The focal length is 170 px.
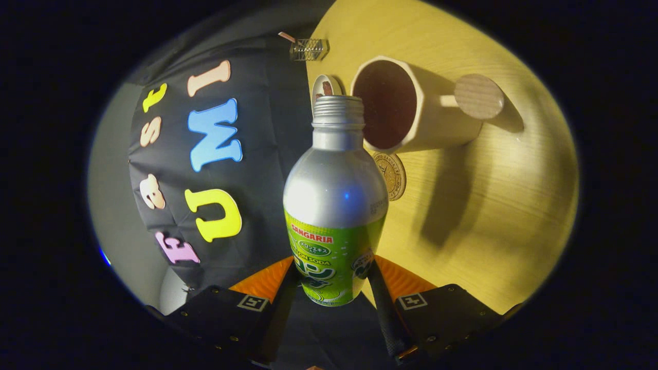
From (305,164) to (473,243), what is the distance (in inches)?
7.99

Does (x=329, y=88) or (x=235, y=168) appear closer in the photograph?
(x=329, y=88)

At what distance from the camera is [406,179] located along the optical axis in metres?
0.223

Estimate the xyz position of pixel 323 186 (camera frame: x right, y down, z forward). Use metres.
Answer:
(-0.005, -0.003, 0.078)

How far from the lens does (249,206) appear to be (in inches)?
27.91

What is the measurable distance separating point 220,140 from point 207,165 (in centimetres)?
14.9

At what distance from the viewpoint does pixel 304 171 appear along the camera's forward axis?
84 millimetres

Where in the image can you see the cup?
[412,107]

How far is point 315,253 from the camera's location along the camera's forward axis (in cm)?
9.3

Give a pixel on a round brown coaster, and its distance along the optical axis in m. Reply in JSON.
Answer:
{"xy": [393, 176], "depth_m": 0.246}

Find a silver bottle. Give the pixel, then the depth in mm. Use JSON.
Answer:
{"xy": [333, 195], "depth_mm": 77}

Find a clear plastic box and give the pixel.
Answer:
(309, 49)

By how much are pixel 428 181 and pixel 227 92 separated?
2.899 feet

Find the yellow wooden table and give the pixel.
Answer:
[488,215]

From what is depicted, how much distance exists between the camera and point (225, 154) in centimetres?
62.6

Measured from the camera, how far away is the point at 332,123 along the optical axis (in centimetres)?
7.7

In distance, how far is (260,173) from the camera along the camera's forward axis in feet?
2.253

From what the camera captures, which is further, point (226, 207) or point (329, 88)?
point (226, 207)

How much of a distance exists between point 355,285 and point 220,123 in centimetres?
84.1

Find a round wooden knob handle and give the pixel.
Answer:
(478, 96)

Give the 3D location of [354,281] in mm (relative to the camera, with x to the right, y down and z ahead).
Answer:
(16, 81, 114)

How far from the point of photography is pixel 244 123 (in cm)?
61.1
